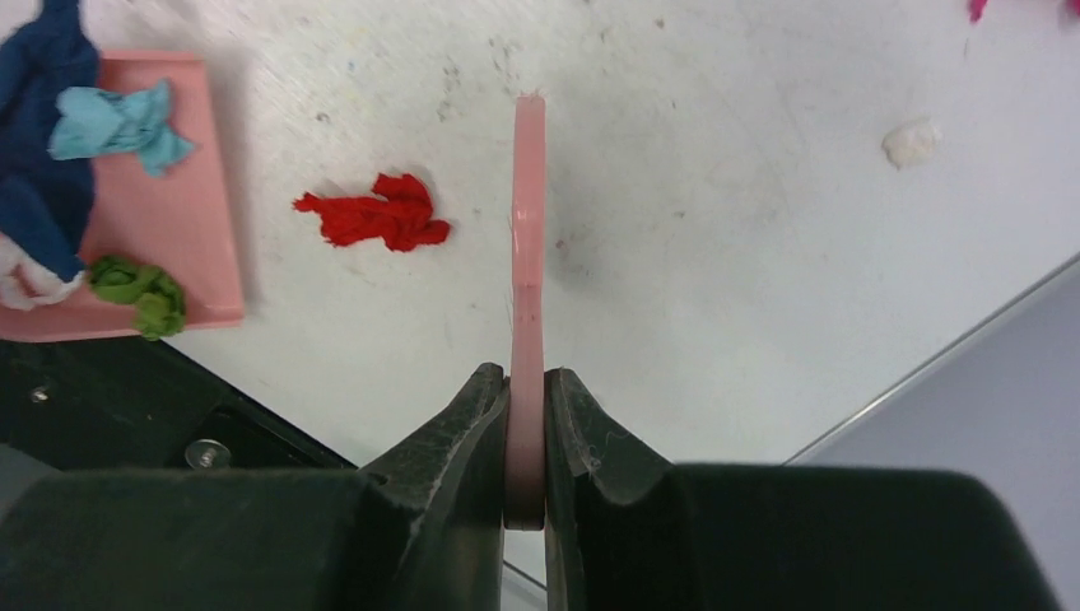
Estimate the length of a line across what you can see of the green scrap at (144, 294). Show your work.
Physical span: about 5.4 cm
Endpoints: (101, 257), (183, 328)
Span in pixels = sqrt((183 - 101)^2 + (328 - 257)^2) = 108 px
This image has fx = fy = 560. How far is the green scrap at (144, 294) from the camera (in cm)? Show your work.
Depth = focal length * physical span / span in pixels = 560 * 5.4 / 108 = 28.0 cm
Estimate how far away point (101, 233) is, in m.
0.29
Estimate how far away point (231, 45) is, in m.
0.27
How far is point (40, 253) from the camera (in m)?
0.26
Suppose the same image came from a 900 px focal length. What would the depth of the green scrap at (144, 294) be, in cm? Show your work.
Depth = focal length * physical span / span in pixels = 900 * 5.4 / 108 = 45.0 cm
